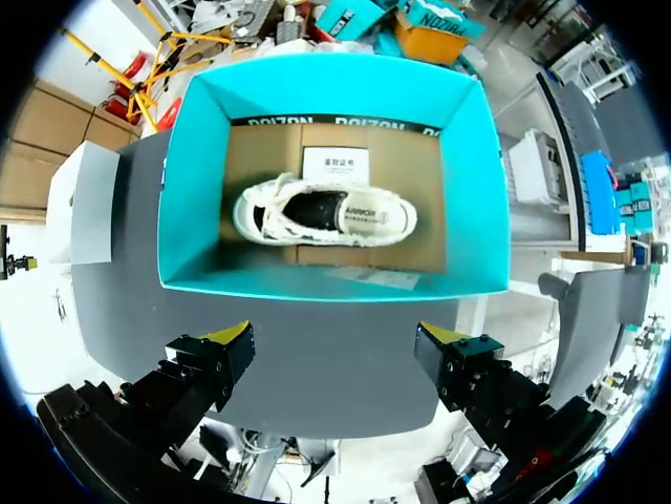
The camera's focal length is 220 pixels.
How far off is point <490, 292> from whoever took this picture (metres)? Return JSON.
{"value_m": 0.198}
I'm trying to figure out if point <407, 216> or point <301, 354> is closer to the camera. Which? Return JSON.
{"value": "point <407, 216>"}
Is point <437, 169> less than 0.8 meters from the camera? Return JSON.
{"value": true}
